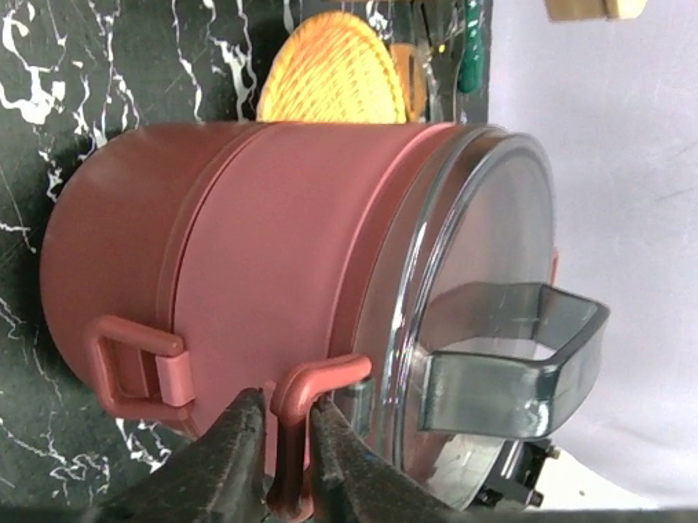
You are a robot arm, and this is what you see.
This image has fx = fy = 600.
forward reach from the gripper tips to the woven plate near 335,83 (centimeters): 29.6
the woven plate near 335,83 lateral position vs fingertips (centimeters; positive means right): +3.0
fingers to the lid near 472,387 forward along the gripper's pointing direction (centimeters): 1.8
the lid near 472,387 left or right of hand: right
